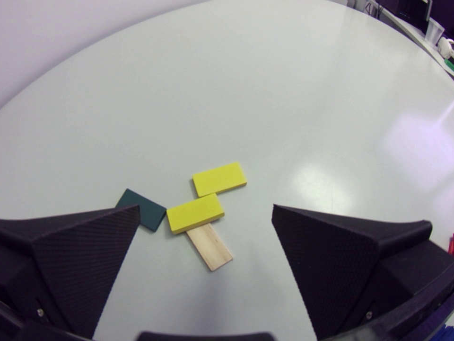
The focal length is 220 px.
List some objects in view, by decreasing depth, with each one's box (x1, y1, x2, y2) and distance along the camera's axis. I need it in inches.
yellow block: [193, 162, 247, 197], 7.0 in
dark green block: [116, 189, 166, 232], 6.5 in
yellow block: [167, 194, 224, 234], 6.4 in
light wooden block: [187, 224, 233, 271], 5.8 in

